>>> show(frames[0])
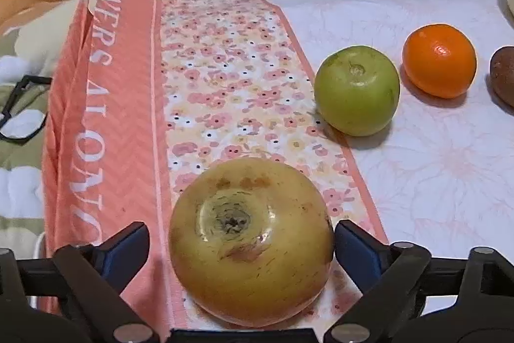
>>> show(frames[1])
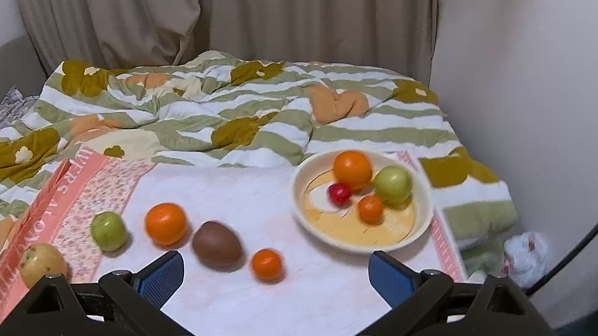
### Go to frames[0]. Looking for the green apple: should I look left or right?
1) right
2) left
1

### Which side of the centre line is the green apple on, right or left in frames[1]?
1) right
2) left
2

